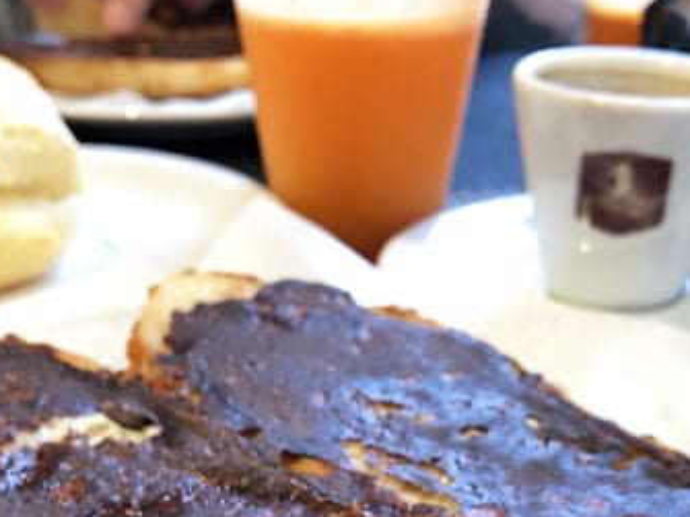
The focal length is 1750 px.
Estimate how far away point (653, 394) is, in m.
0.377
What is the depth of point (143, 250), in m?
0.439
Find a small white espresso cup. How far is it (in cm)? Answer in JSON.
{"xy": [658, 169], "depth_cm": 41.2}
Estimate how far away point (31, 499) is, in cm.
31.2
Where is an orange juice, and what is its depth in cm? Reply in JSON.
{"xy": [361, 116], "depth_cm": 44.9}
